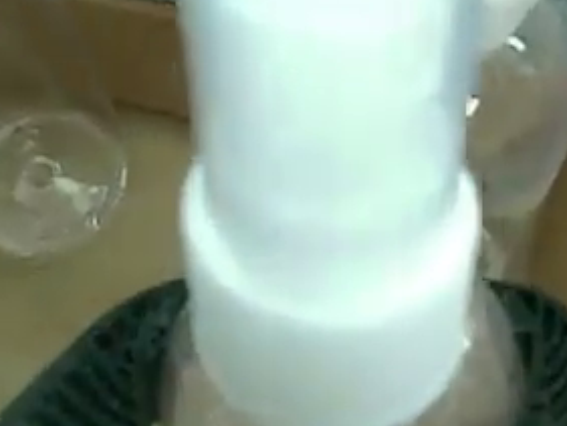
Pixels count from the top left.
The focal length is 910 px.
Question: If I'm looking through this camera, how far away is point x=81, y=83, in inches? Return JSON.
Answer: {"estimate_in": 7.8}

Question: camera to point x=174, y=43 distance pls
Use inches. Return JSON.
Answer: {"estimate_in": 7.5}

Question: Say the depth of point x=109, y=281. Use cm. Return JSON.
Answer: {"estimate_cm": 20.2}

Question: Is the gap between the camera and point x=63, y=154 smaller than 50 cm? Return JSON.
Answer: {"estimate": true}

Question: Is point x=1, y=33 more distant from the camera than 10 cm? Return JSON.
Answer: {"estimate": true}

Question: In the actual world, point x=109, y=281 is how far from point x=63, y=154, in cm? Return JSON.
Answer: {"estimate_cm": 3.2}

